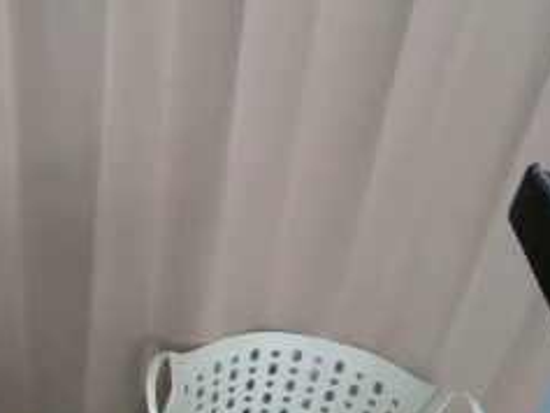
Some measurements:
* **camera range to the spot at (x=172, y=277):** 1073 mm.
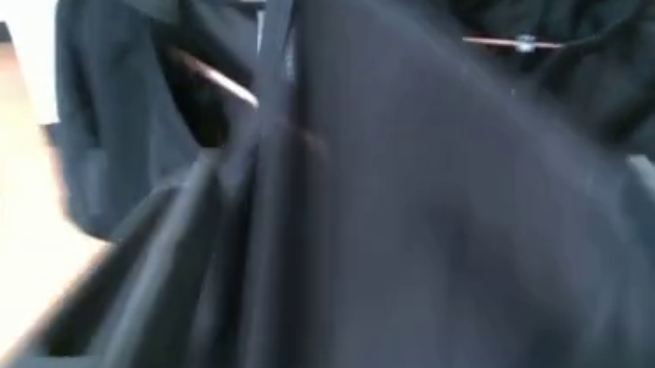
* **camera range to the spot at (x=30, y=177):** 1731 mm.
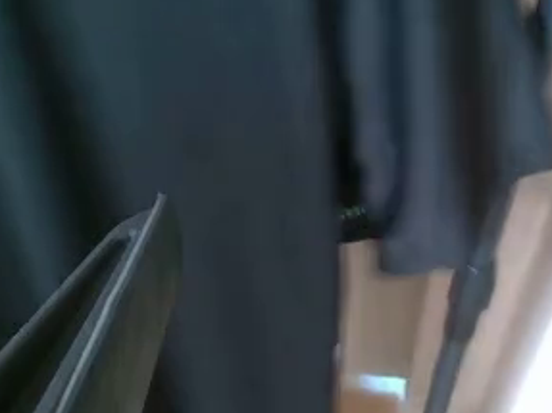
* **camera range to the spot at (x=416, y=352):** 1091 mm.
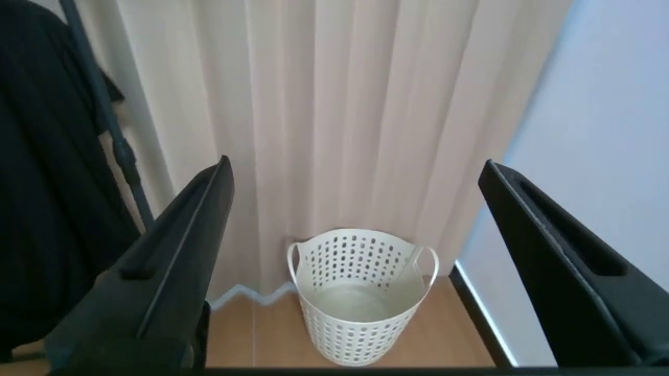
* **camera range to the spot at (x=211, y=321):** 1226 mm.
